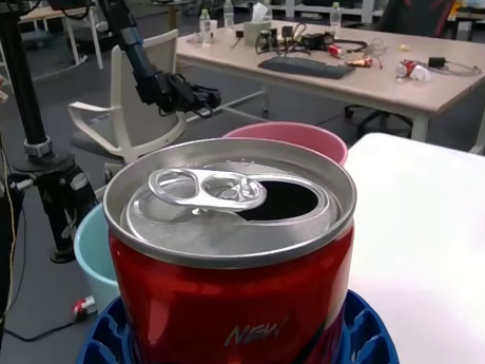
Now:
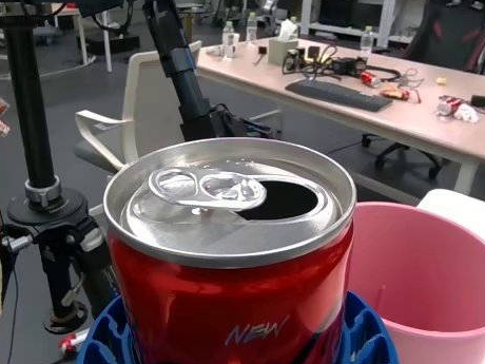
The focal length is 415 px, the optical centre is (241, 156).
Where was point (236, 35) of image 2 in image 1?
[213, 21]
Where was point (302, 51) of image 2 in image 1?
[274, 31]
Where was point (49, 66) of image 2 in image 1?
[41, 69]
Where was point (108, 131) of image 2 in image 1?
[100, 121]
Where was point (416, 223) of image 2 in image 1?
[300, 134]
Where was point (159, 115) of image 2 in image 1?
hidden
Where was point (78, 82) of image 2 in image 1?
[72, 82]
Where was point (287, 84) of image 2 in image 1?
[259, 62]
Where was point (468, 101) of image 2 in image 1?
[425, 63]
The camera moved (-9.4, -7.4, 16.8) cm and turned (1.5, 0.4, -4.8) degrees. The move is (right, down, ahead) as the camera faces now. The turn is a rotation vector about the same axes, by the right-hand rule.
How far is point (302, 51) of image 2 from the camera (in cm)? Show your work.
Same point in image 1: (274, 31)
Lens distortion: small
Without the rotation = (274, 31) rotated by (-1.5, -0.4, 4.8) degrees = (281, 46)
Parallax in x = 281 - 302 = -21 px
Pixels from centre = 281 - 241 = 40 px
Depth = (focal length * move right - pixels from centre * move ahead) / parallax = (415 * (-9.4) - 40 * 16.8) / (-21) = (-3901 - 672) / (-21) = -4573 / (-21) = 217.8 cm
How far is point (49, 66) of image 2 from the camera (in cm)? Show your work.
Same point in image 1: (41, 69)
Lens distortion: small
Without the rotation = (41, 69) rotated by (-1.5, -0.4, 4.8) degrees = (46, 64)
Parallax in x = 46 - 49 = -3 px, too small to triangulate
Depth by eye ~ 492.4 cm
